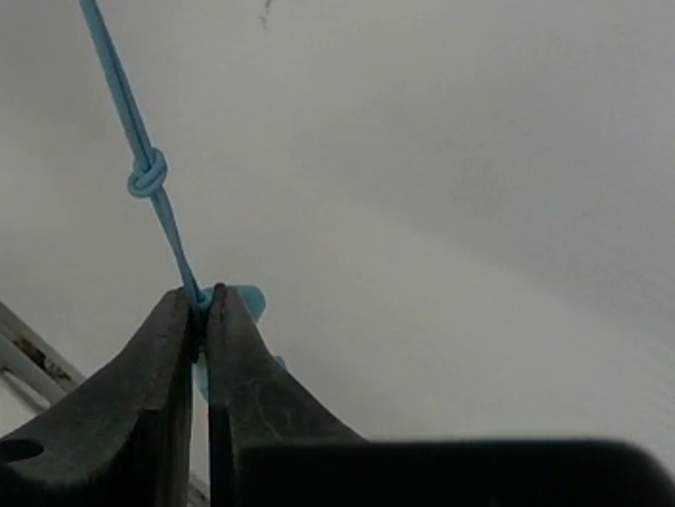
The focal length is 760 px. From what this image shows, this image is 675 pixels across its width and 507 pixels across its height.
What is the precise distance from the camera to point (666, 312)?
0.773 ft

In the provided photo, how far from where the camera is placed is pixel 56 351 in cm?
35.0

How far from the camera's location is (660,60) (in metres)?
0.237

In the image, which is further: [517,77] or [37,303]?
[37,303]

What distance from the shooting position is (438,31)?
26.7 centimetres

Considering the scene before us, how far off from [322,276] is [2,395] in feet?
0.630

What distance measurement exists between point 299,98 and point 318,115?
0.011 metres

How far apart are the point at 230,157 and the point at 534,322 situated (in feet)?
0.437

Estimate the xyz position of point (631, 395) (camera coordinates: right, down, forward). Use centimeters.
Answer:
(8.6, 4.2, 23.9)

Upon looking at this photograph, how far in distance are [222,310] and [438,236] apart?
14.8 cm

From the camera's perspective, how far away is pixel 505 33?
257mm

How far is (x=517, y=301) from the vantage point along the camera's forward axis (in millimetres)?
254

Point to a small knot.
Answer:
(146, 173)

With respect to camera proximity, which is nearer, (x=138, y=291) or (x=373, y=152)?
(x=373, y=152)

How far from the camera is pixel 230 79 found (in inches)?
12.08

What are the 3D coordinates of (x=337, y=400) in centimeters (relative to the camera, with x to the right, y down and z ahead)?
(-0.1, 5.4, 28.3)

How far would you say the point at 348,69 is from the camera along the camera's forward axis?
11.13 inches

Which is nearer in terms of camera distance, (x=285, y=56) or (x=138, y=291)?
(x=285, y=56)
